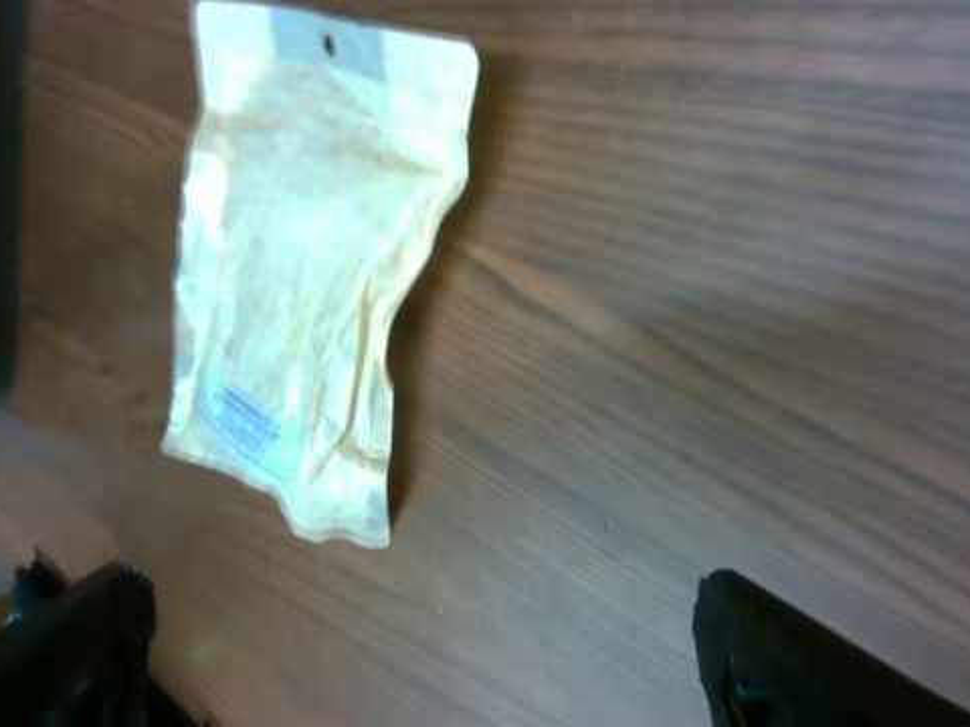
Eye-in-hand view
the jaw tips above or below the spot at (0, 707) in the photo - Above.
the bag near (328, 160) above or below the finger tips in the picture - Above.
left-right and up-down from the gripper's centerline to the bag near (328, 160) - Left 0.044 m and up 0.036 m.
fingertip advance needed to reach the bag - 0.194 m.
